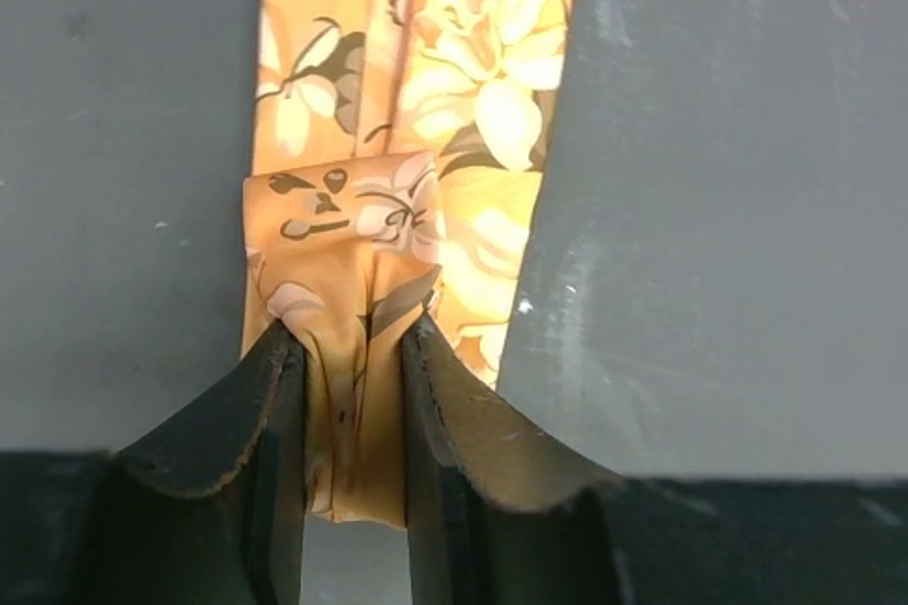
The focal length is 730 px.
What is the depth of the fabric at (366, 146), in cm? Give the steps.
Actual span ≈ 6.1 cm
Edges: (255, 138), (544, 159)
Span in the image = √((544 - 255)² + (159 - 138)²) = 290 px
Depth = focal length · actual span / span in the image = 730 · 6.1 / 290 = 15.4 cm
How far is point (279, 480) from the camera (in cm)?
9.9
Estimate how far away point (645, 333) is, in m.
0.161
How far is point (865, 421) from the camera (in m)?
0.161
